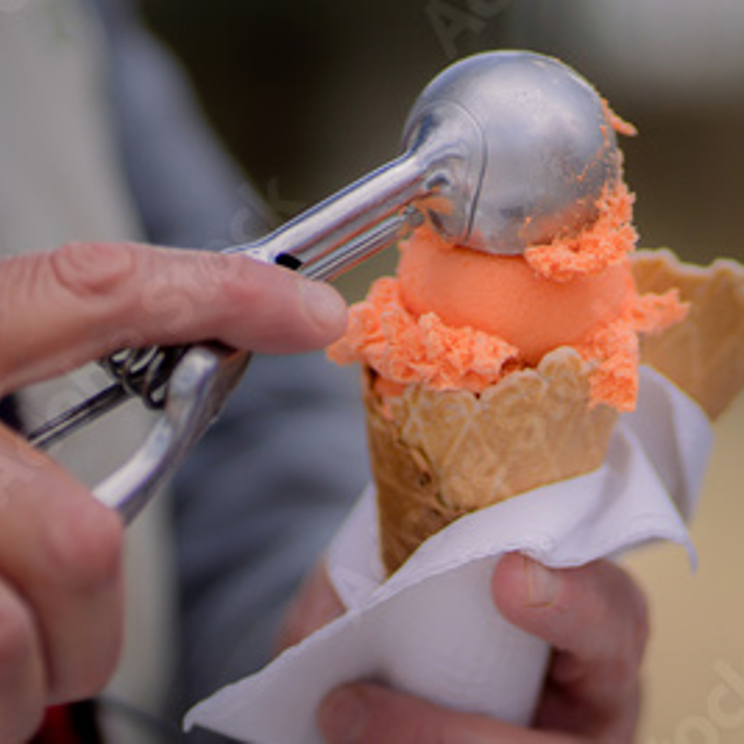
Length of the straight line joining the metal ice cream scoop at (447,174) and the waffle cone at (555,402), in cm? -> 5.9 cm
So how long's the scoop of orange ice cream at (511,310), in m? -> 0.077 m
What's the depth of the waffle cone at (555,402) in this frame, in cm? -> 35.0 cm
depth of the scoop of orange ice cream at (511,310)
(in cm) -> 34.5 cm
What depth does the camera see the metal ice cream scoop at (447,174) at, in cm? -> 32.4 cm
